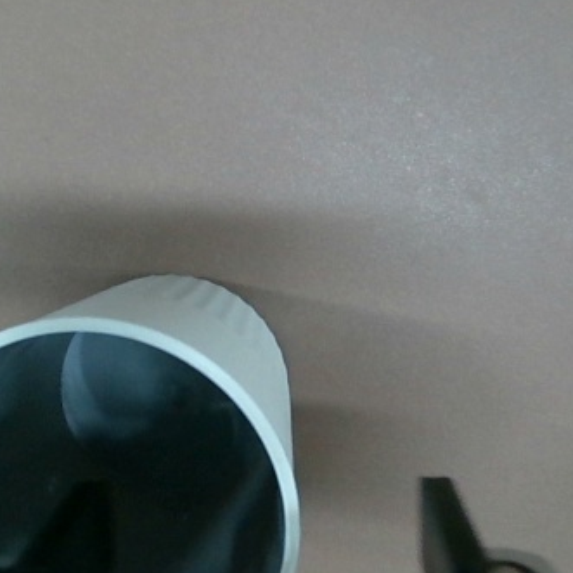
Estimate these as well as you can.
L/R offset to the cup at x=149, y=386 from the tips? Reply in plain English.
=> 1.6 in to the left.
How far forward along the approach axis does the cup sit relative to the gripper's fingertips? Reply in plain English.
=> 2.2 in or so.
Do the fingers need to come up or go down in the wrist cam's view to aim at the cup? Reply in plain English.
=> Needs to go up.
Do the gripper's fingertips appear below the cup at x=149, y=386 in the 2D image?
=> Yes.
